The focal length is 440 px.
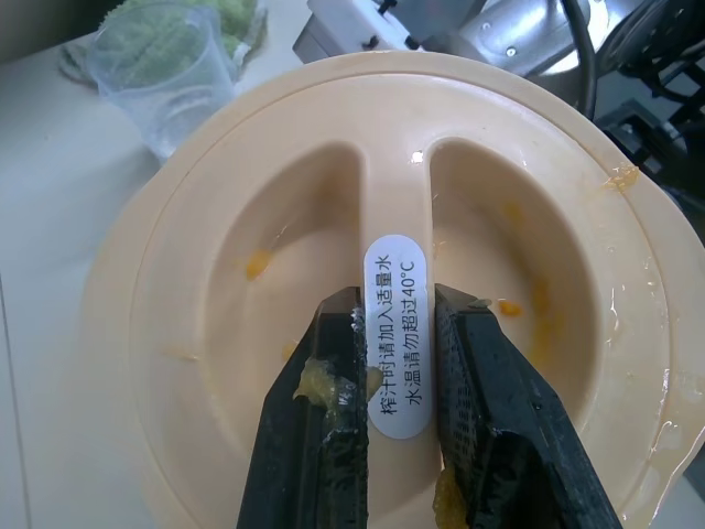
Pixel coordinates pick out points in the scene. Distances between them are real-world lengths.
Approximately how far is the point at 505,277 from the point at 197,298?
0.079 metres

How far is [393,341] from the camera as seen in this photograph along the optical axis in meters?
0.087

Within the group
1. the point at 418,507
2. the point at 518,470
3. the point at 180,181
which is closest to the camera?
the point at 518,470

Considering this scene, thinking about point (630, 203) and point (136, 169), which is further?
point (136, 169)

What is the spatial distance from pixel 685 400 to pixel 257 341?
100 mm

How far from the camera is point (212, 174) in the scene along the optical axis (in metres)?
0.110

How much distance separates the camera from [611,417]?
9.0 cm

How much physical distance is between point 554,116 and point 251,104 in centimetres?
8.1

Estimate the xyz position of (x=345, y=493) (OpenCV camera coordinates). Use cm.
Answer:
(-0.1, 3.3, 6.1)

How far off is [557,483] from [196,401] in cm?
7.4

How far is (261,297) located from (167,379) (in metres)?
0.031

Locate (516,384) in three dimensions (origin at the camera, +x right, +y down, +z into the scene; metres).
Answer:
(0.025, 0.018, 0.065)

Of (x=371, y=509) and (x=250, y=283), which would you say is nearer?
(x=371, y=509)

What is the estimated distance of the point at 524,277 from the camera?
0.373 feet

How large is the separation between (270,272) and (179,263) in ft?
0.081

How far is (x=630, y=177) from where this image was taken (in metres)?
0.107

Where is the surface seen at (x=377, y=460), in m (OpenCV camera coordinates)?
(0.005, 0.038, 0.083)

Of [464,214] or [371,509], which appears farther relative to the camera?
[464,214]

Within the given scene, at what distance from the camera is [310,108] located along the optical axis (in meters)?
0.114

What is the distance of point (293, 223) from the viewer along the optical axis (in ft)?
0.394

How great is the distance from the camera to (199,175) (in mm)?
110

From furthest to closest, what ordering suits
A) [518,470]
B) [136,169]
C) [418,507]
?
[136,169], [418,507], [518,470]

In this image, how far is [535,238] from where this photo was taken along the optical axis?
111 mm
